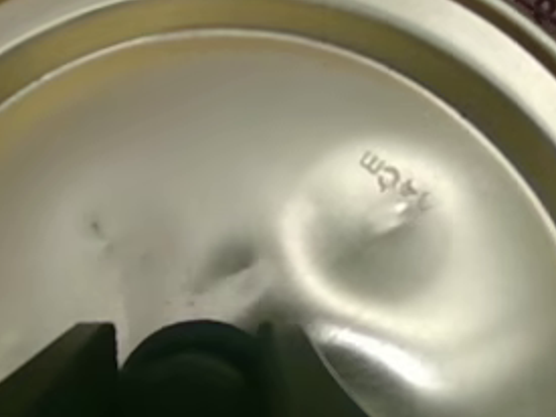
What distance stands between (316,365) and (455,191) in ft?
0.147

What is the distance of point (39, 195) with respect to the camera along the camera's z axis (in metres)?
0.146

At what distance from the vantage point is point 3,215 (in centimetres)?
14.6

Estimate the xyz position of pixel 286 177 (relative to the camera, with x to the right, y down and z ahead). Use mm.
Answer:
(1, -6, 142)

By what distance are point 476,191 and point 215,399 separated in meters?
0.059

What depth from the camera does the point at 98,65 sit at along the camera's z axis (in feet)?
0.476

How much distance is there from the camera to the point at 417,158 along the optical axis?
14.0 centimetres

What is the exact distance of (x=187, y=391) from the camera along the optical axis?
118 mm

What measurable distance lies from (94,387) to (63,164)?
1.89 inches

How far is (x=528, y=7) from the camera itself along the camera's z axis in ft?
0.663

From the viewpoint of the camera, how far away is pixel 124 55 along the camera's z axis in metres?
0.145

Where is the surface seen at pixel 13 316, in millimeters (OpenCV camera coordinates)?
(-49, 20, 146)

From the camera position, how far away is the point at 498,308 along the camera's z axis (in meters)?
0.139

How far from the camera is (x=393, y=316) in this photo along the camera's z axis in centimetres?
14.1

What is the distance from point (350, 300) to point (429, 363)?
0.017 m

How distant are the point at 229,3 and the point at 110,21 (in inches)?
0.87

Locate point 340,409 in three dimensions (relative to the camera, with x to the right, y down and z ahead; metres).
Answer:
(0.008, 0.024, 0.097)
